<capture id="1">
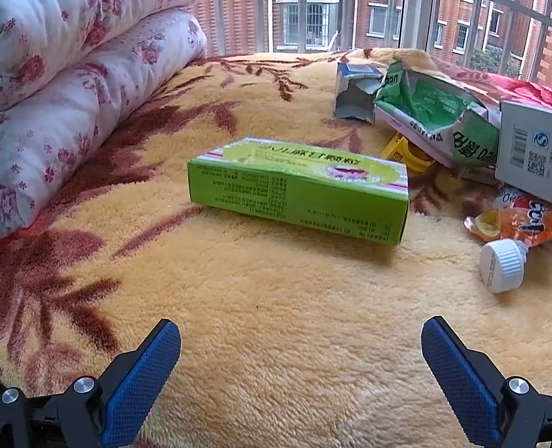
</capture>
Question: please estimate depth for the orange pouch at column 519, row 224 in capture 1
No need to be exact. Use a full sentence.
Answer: The camera sees the orange pouch at column 519, row 224 in capture 1 at a depth of 155 millimetres.

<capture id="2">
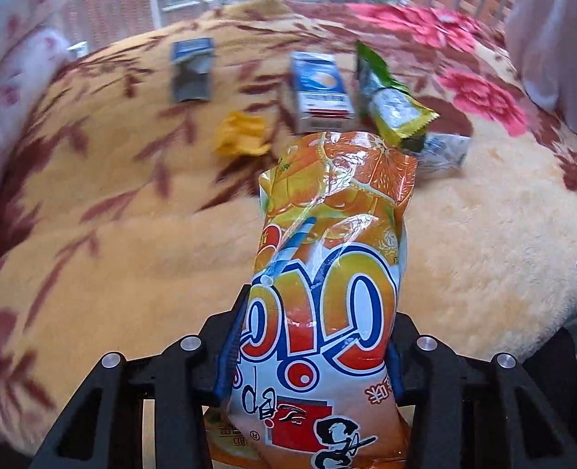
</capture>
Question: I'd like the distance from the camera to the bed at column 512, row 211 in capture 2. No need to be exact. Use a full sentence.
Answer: As far as I can tell, the bed at column 512, row 211 in capture 2 is 201 millimetres from the camera.

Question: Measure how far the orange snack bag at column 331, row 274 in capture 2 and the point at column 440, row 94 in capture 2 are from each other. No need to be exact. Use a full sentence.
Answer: A string stretched from the orange snack bag at column 331, row 274 in capture 2 to the point at column 440, row 94 in capture 2 would measure 390 millimetres.

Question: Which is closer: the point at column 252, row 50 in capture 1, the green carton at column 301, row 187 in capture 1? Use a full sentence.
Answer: Between the point at column 252, row 50 in capture 1 and the green carton at column 301, row 187 in capture 1, the one closer to the camera is the green carton at column 301, row 187 in capture 1.

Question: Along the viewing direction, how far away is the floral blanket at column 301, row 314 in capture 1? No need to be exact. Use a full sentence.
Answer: The distance between the lens and the floral blanket at column 301, row 314 in capture 1 is 144 millimetres.

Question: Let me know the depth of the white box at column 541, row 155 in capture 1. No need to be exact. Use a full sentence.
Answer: The distance between the camera and the white box at column 541, row 155 in capture 1 comes out to 144 millimetres.

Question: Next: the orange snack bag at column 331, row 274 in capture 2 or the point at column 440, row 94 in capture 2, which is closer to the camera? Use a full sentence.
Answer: For the orange snack bag at column 331, row 274 in capture 2 versus the point at column 440, row 94 in capture 2, closer to the camera is the orange snack bag at column 331, row 274 in capture 2.

